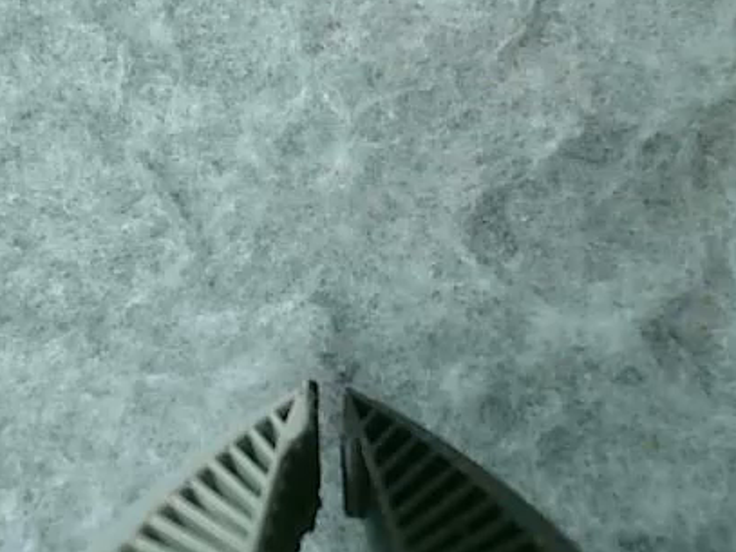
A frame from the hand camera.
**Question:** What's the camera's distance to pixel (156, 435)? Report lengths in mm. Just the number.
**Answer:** 150

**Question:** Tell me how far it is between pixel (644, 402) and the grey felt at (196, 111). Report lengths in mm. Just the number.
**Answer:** 103

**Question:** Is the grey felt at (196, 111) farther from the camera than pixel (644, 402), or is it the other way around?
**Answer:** grey felt at (196, 111)

